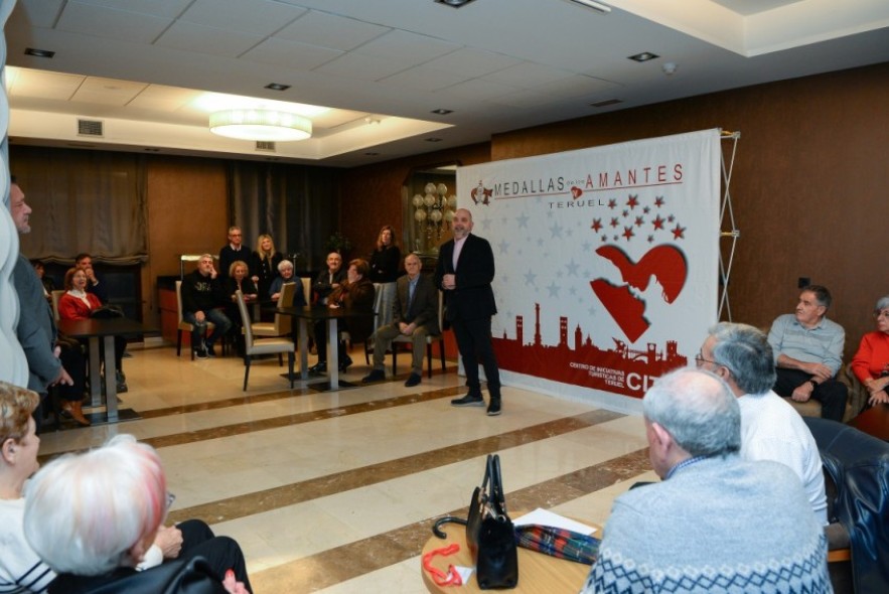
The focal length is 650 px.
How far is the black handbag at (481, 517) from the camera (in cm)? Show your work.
Edges: (487, 456), (515, 587)
Real size ≈ 32.6 cm
Size in the image = sqrt((515 - 487)^2 + (587 - 456)^2) = 134 px
Distance from the camera = focal length * real size / size in the image = 650 * 32.6 / 134 = 158.1 cm
